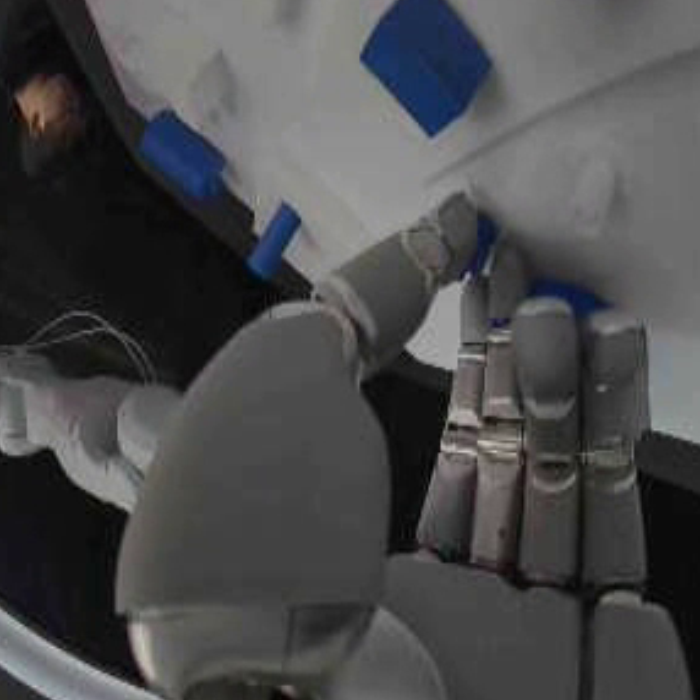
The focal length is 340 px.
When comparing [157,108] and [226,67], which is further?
[157,108]

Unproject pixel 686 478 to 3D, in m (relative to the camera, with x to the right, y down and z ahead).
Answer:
(0.230, 0.071, 0.146)

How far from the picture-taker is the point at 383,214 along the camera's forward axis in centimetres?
15.6

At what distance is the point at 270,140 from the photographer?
0.551 feet

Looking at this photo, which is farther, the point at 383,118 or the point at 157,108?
the point at 157,108

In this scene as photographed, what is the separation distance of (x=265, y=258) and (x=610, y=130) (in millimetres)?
176

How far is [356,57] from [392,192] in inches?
2.14

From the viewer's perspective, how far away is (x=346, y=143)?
0.129m

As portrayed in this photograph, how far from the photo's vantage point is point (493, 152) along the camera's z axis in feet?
0.281

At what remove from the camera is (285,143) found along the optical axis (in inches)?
6.35

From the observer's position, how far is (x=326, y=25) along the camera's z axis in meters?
0.085

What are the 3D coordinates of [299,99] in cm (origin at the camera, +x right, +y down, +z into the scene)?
(-2.3, -8.3, 12.4)

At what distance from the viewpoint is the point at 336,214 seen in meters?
0.177

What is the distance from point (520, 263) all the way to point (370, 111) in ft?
0.219

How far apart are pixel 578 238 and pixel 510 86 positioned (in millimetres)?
49

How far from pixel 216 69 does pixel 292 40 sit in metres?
0.060

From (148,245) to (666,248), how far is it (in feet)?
3.490

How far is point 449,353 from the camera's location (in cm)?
26.8

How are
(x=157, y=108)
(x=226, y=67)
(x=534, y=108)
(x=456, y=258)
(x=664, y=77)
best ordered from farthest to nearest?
(x=157, y=108) > (x=226, y=67) > (x=456, y=258) > (x=534, y=108) > (x=664, y=77)

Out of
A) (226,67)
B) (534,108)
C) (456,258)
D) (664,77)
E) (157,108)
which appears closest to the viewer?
(664,77)

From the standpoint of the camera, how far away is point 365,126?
113mm

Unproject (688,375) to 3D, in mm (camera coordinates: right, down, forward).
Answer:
(130, 7, 85)
